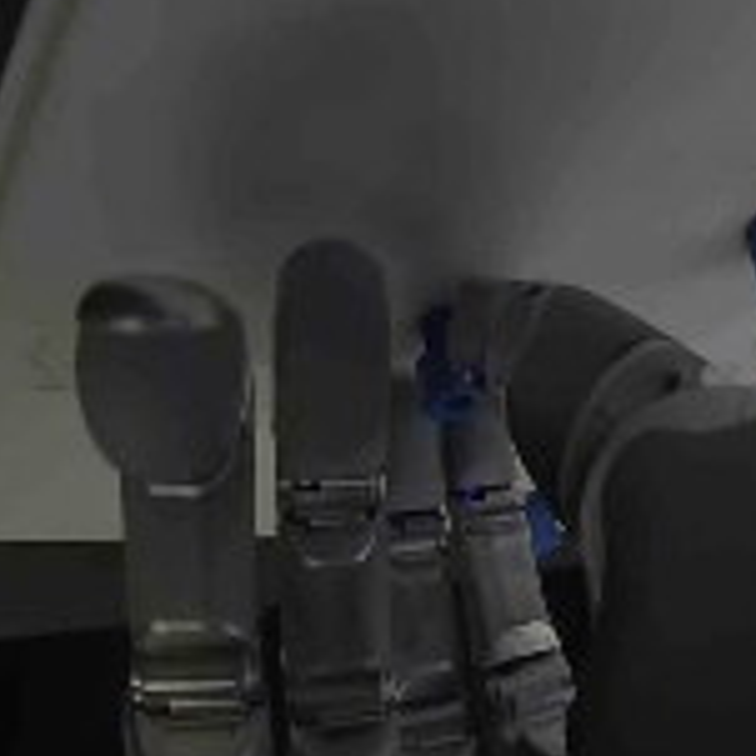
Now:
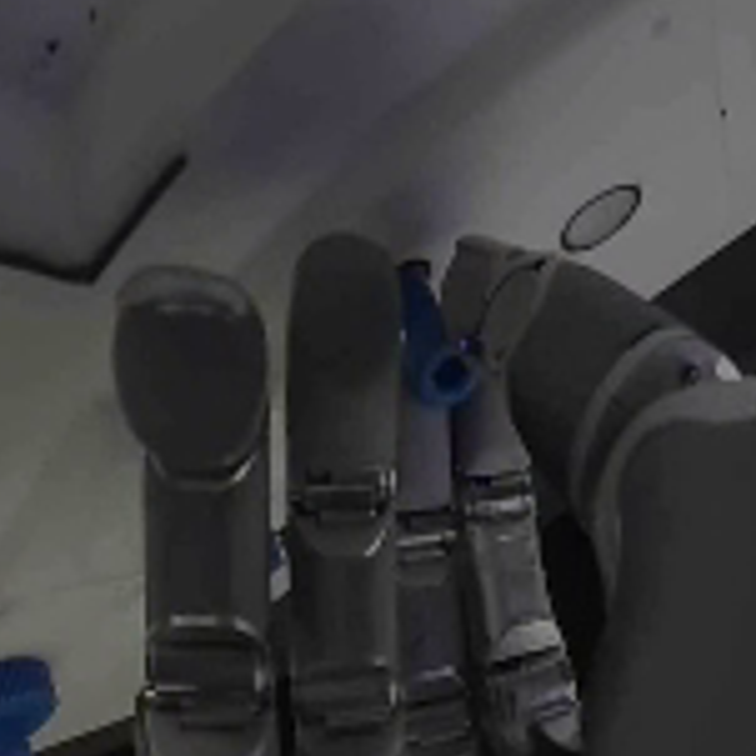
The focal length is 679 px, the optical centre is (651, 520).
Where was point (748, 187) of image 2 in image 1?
out of view
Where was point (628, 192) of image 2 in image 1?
out of view
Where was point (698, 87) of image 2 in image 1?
out of view
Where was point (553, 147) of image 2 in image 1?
out of view
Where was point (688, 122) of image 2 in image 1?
out of view
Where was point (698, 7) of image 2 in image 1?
out of view
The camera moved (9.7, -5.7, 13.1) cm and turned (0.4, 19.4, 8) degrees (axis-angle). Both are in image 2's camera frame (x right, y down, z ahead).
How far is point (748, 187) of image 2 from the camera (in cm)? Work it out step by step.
Match in image 1: out of view, so can't triangulate
Depth ≈ 20.5 cm
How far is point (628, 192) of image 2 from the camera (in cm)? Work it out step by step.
Match in image 1: out of view, so can't triangulate
Depth ≈ 15.6 cm
